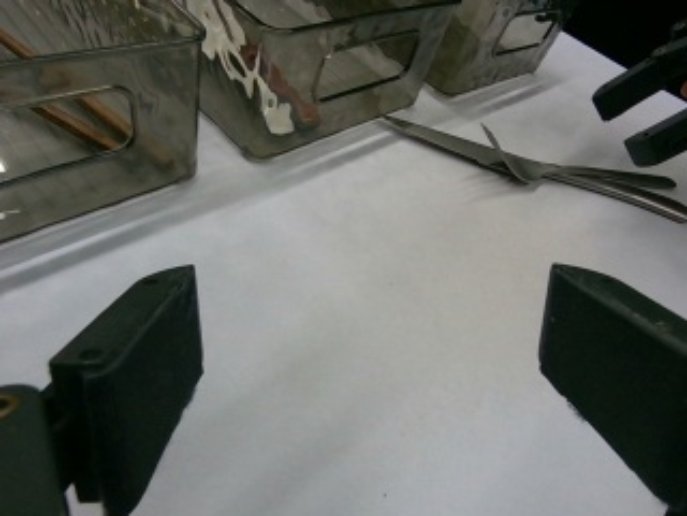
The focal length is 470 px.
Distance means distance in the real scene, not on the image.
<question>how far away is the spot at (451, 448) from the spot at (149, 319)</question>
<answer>5.7 in.</answer>
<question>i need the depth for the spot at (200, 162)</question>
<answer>9.8 in.</answer>
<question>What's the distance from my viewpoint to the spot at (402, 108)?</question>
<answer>13.0 in.</answer>
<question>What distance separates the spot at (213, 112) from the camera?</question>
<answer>10.4 in.</answer>
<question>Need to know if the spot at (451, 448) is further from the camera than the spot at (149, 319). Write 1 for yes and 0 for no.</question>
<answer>1</answer>
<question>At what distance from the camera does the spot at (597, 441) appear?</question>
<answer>7.9 in.</answer>
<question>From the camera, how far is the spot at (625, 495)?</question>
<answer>7.4 in.</answer>
